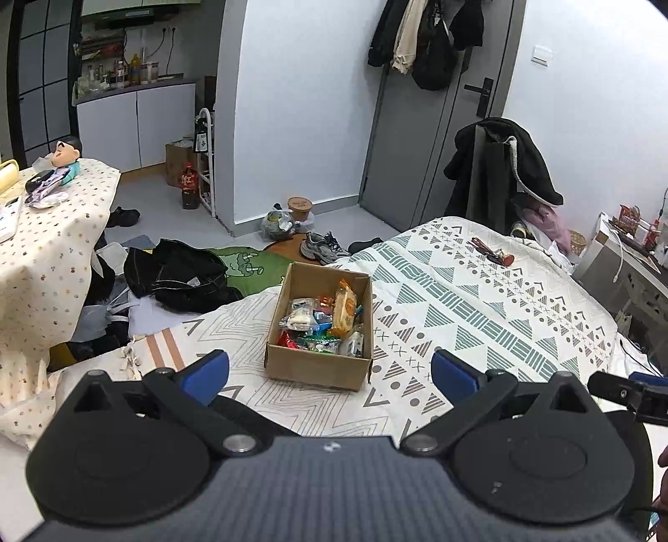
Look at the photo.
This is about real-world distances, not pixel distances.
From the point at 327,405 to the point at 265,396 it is 9 cm.
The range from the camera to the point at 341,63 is 132 cm.
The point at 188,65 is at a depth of 204 cm.
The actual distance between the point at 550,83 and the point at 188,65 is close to 269 cm.
